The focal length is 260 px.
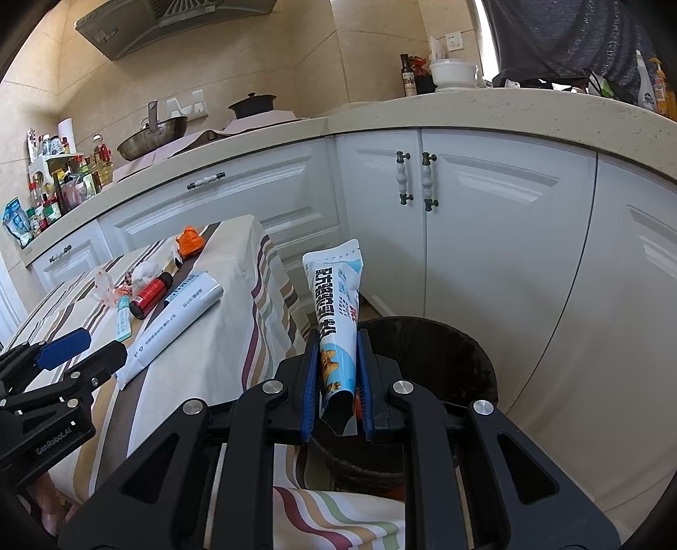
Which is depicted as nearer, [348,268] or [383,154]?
[348,268]

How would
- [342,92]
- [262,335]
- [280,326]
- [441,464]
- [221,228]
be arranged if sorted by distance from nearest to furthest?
[441,464] → [262,335] → [280,326] → [221,228] → [342,92]

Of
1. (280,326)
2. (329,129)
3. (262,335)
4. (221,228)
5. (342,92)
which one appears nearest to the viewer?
(262,335)

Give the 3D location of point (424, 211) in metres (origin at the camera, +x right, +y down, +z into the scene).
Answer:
(0.180, -0.131, 0.527)

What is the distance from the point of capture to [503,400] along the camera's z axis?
44.8 cm

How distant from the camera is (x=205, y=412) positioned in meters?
0.063

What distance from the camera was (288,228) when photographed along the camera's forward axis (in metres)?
0.839

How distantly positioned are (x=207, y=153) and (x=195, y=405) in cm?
73.6

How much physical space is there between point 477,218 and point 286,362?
0.422 meters

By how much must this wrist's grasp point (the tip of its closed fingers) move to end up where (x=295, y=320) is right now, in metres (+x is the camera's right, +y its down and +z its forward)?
(-0.107, 0.076, 0.480)

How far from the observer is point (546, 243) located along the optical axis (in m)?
0.289

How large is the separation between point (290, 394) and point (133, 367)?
168 mm

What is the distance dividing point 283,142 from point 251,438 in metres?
0.778

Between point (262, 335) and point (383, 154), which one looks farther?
point (383, 154)

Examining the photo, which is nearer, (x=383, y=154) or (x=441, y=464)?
(x=441, y=464)

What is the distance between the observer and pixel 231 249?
0.344 m

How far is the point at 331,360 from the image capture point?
95 mm

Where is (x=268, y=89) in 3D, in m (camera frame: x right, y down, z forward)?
(-0.354, -0.913, 1.031)

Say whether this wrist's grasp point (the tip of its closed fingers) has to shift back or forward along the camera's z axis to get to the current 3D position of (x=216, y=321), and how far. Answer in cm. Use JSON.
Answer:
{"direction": "forward", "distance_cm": 7.7}

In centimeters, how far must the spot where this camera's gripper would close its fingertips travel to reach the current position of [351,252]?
7.5

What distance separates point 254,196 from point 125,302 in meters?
0.568

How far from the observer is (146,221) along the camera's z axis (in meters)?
0.615

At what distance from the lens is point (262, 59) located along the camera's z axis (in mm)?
941

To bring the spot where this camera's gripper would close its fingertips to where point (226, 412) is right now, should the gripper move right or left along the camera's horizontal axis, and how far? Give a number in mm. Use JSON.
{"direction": "left", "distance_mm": 38}

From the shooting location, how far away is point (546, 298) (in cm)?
31.2

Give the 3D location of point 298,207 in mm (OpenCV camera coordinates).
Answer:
(-133, -212, 820)

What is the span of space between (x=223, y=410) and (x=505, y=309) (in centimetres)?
47.3
